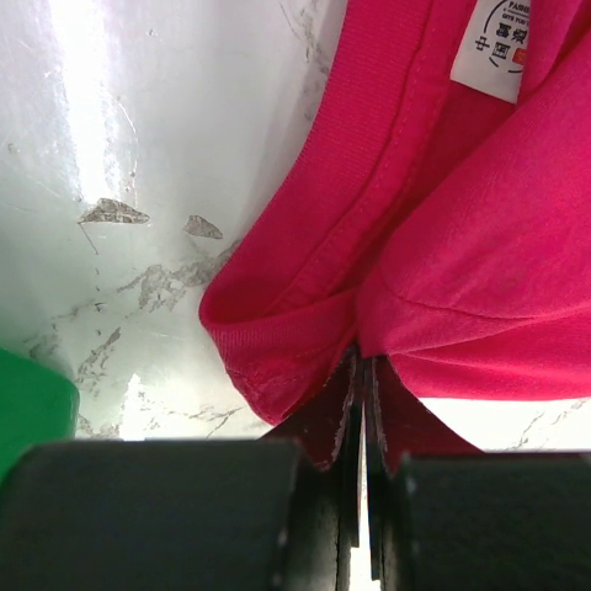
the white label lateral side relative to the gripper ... Right.
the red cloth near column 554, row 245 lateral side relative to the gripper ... Right.
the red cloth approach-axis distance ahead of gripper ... 1.4 centimetres.
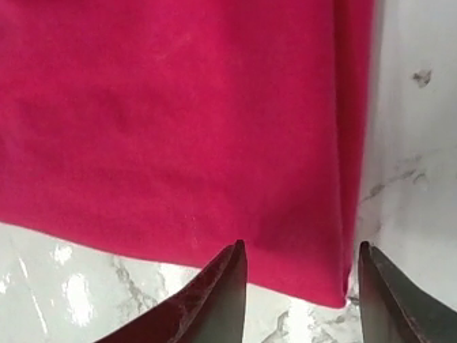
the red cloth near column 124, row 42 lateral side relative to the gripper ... Left.
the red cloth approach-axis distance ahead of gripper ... 5.1 centimetres.
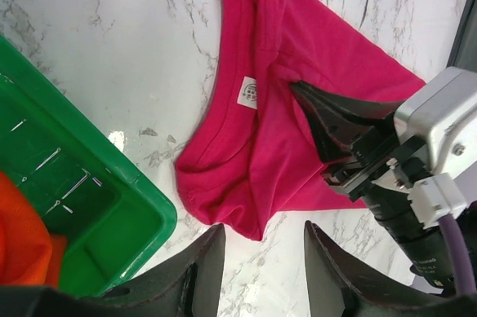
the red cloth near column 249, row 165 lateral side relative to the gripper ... Left.
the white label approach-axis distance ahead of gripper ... 17.5 centimetres.
